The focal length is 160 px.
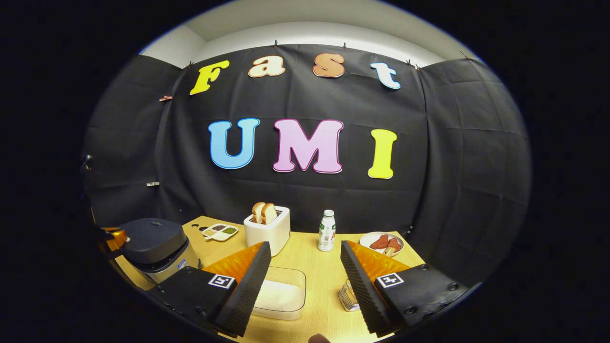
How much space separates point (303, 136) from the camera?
0.79 m

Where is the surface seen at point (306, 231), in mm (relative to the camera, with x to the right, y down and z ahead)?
(1, 375, 845)

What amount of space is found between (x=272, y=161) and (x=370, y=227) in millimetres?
729

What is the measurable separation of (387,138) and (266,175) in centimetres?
73.4

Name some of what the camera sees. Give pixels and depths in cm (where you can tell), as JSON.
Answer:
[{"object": "small bottle", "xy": [326, 231], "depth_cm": 54.7}, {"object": "white toaster", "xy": [267, 228], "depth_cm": 47.5}, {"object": "cooker", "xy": [152, 240]}, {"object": "divided dish", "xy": [219, 232], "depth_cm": 60.0}, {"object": "wire chopstick holder", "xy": [349, 297]}, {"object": "wooden table", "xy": [310, 259], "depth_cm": 50.5}]

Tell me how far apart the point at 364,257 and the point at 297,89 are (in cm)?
92.4

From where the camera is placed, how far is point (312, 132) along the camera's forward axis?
79.0 centimetres

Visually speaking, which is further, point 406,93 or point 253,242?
point 406,93

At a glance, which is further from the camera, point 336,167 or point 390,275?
point 336,167

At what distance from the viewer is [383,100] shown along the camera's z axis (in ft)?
2.54

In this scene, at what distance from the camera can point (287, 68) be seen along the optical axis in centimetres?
74.4

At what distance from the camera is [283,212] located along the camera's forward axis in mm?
621

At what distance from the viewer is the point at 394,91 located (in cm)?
76.5

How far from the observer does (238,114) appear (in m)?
0.76

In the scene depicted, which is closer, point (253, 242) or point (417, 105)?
point (253, 242)

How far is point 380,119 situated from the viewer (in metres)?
0.78

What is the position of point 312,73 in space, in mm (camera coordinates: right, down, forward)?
(43, -716, 755)

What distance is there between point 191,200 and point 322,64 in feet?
4.30
